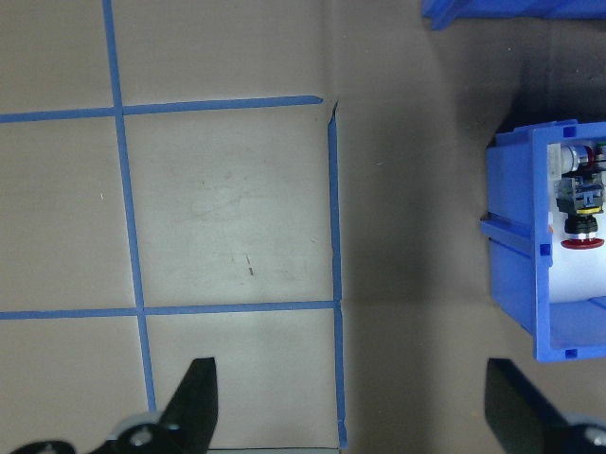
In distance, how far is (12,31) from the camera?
1.593 feet

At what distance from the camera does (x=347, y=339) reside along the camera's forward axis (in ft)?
1.732

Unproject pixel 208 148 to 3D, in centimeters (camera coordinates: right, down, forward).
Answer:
(-11.2, -9.1, 49.8)

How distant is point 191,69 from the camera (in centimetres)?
48.5

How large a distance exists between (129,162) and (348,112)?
25.7 cm

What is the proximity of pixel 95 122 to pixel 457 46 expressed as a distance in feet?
1.348

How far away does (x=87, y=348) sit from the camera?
0.543 metres

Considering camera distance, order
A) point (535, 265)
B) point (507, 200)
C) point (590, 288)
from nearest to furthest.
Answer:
point (535, 265), point (507, 200), point (590, 288)

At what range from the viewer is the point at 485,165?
19.26 inches

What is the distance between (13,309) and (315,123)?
0.434 m

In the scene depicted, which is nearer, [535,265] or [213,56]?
[535,265]

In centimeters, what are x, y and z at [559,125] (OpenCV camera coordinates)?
(20.8, -8.5, 36.2)

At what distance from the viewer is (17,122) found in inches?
19.76

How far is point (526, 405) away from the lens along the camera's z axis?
0.111 meters

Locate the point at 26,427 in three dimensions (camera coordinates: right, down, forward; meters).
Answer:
(-0.364, 0.260, 0.564)

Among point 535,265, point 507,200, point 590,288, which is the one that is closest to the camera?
point 535,265

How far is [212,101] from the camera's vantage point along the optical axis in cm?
49.0

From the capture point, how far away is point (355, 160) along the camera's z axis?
49.4cm

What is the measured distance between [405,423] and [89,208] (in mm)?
463

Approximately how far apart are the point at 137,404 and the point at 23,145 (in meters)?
0.342

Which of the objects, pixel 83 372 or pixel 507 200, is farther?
pixel 83 372

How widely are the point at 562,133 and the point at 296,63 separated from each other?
0.272 metres

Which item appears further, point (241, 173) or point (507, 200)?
point (241, 173)
